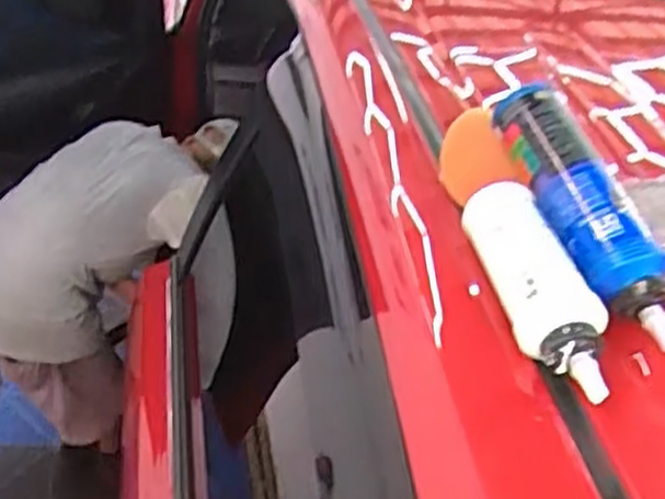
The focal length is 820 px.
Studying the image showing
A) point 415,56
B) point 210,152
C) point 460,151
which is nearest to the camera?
point 460,151

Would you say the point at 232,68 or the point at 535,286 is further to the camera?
the point at 232,68

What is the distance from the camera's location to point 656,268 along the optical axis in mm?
621

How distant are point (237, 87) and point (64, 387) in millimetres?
1019

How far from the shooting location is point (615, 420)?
2.295 m

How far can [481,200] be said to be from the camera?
26.86 inches

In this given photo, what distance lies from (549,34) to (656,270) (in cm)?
221.1

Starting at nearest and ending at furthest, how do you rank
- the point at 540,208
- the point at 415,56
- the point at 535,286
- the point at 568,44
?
1. the point at 535,286
2. the point at 540,208
3. the point at 415,56
4. the point at 568,44

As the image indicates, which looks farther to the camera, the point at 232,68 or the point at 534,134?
the point at 232,68

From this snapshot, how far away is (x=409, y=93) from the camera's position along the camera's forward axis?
2.587m

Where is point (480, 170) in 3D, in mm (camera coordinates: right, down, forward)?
(134, -72, 765)

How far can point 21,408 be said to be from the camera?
8.943ft

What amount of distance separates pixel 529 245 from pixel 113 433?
81.54 inches

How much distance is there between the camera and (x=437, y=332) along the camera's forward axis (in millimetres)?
2523

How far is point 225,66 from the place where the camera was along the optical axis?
2.141 m

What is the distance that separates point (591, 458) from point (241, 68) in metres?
1.651

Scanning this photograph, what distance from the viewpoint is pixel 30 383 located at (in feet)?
6.670

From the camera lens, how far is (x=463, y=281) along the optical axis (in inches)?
93.98

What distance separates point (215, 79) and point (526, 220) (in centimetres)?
170.8

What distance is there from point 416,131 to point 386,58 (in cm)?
48.7

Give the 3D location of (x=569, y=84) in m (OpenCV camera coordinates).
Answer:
(0.531, -0.372, 1.908)

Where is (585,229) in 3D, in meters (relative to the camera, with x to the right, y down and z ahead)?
(0.192, -0.015, 0.647)
